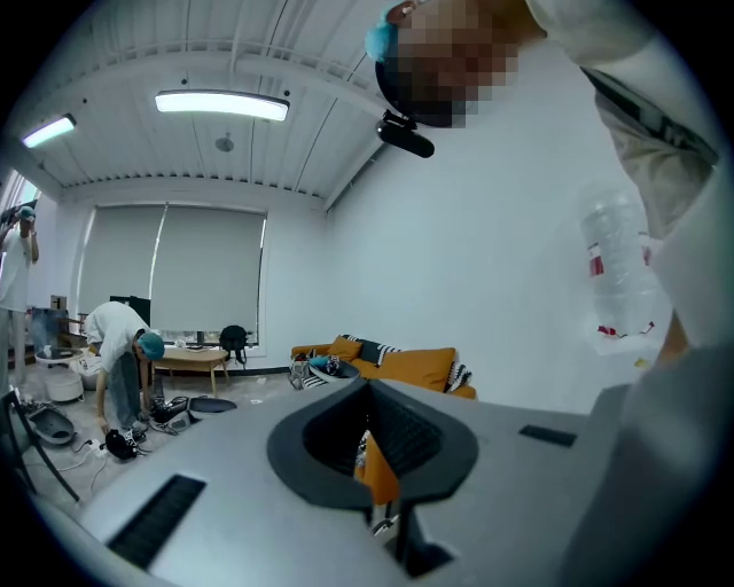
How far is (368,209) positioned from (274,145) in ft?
4.922

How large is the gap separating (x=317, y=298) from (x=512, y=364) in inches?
106.99

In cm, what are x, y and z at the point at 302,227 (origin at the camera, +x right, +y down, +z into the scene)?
(-113.3, -114.0, 279.5)

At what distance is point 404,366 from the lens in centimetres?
102.2

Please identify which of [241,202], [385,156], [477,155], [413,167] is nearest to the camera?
[477,155]

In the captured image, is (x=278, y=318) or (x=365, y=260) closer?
(x=365, y=260)

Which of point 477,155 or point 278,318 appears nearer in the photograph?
point 477,155

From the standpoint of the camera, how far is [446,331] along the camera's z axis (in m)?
1.039

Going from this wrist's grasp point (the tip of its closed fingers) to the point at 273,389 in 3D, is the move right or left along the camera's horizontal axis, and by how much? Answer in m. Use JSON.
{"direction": "left", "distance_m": 1.236}

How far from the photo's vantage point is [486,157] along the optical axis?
78.0 cm

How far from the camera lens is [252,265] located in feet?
8.282

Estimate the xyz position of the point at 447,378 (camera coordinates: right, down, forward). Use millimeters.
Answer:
(455, 488, 873)

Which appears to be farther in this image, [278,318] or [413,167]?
[278,318]

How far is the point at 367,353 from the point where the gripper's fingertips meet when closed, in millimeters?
1621

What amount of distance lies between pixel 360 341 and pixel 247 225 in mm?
2635

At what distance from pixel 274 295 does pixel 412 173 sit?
8.159ft

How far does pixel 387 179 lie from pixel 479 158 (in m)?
1.044

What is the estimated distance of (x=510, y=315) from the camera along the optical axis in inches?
28.29

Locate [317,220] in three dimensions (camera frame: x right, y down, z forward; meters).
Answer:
(-0.909, -1.310, 2.925)

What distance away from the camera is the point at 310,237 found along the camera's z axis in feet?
9.386

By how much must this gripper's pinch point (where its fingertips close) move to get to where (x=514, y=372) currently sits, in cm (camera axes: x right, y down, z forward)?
(72.2, 34.0, 55.6)

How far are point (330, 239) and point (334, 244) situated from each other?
0.787 feet

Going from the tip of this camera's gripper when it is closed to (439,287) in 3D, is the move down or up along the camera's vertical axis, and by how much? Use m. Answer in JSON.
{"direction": "up", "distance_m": 0.093}

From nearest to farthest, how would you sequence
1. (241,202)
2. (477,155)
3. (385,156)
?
1. (477,155)
2. (385,156)
3. (241,202)

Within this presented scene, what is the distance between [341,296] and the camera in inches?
95.76

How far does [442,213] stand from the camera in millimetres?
1099

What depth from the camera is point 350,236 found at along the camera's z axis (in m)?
2.303
